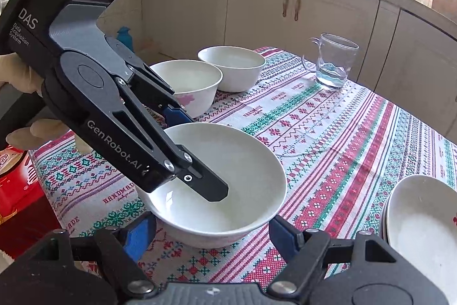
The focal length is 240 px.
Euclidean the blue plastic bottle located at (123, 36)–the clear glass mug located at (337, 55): 148.7 cm
